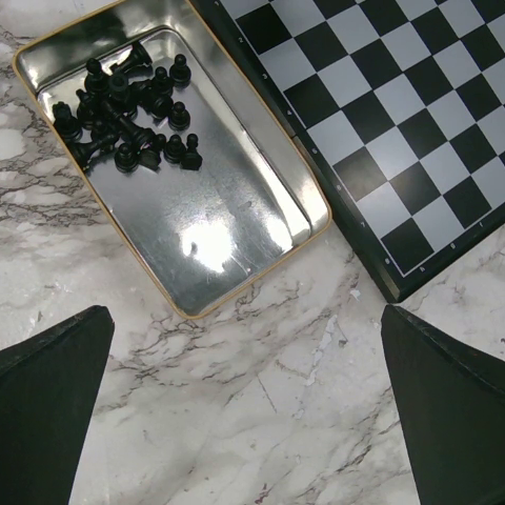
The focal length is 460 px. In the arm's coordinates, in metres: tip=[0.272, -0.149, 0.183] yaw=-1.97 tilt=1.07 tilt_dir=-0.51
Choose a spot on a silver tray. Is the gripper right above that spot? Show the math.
Silver tray: at (211, 223)
Spot straight below the gripper: (206, 331)
Gap right in the picture ≈ 0.001 m
Gap up in the picture ≈ 0.074 m
Picture right, in the arm's axes = (cos(yaw), sin(yaw)) = (cos(-1.97), sin(-1.97)) = (-0.389, -0.921)
Picture up, in the arm's axes = (-sin(yaw), cos(yaw)) = (0.921, -0.389)
Move = gap right × picture right + gap up × picture up = 0.001 × (-0.389, -0.921) + 0.074 × (0.921, -0.389) = (0.068, -0.030) m
Goal = tip + move = (0.272, -0.149) + (0.068, -0.030) = (0.340, -0.179) m
Length of the move = √(0.068² + (-0.030)²) = 0.074 m
Lined up (within 0.02 m)? 0.074 ≥ 0.02, so no
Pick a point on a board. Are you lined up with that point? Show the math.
Board: at (444, 104)
Spot straight below the gripper: (206, 331)
Gap right in the picture ≈ 0.181 m
Gap up in the picture ≈ 0.176 m
Picture right, in the arm's axes = (cos(yaw), sin(yaw)) = (cos(-1.97), sin(-1.97)) = (-0.389, -0.921)
Picture up, in the arm's axes = (-sin(yaw), cos(yaw)) = (0.921, -0.389)
Move = gap right × picture right + gap up × picture up = 0.181 × (-0.389, -0.921) + 0.176 × (0.921, -0.389) = (0.092, -0.235) m
Goal = tip + move = (0.272, -0.149) + (0.092, -0.235) = (0.364, -0.384) m
Length of the move = √(0.092² + (-0.235)²) = 0.252 m
Lined up (within 0.02 m)? 0.252 ≥ 0.02, so no
